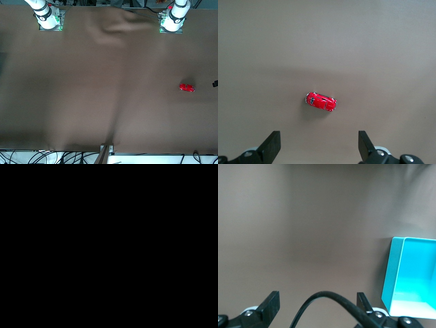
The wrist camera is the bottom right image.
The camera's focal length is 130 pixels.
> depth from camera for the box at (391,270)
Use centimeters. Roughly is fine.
49 cm.
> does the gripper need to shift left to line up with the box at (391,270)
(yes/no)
No.
